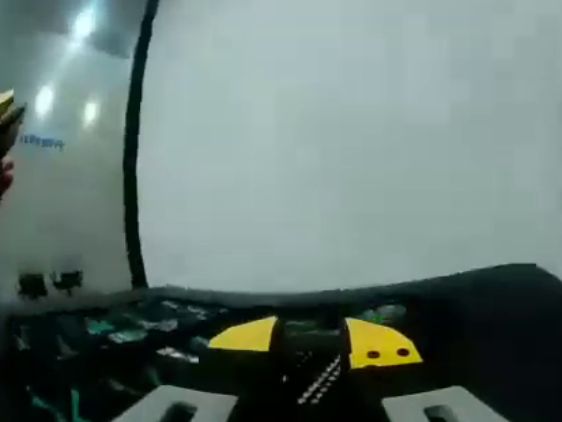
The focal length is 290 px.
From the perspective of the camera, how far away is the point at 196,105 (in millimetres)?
909

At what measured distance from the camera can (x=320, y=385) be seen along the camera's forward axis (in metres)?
0.179

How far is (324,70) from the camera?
64.8 cm

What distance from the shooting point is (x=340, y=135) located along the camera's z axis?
0.632m

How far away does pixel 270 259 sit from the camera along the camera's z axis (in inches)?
29.47

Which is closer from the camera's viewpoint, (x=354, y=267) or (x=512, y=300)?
(x=512, y=300)

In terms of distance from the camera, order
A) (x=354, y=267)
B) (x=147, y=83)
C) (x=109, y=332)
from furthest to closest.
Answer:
1. (x=147, y=83)
2. (x=354, y=267)
3. (x=109, y=332)

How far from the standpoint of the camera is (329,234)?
2.147 ft

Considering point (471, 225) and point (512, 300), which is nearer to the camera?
point (512, 300)

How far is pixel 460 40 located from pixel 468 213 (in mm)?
384

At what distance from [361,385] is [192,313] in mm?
418

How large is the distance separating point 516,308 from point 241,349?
11.97 inches

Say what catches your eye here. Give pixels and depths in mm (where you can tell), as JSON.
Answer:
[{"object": "glass partition", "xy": [87, 176]}, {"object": "black toolbox", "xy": [496, 326], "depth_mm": 200}]

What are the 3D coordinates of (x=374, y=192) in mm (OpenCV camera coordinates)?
(201, -38, 594)

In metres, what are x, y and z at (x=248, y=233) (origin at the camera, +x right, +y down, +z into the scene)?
(-0.090, 0.062, 0.786)

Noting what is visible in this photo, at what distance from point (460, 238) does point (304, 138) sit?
429 millimetres

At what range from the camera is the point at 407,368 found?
0.069 meters

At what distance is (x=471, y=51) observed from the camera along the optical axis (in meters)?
0.446
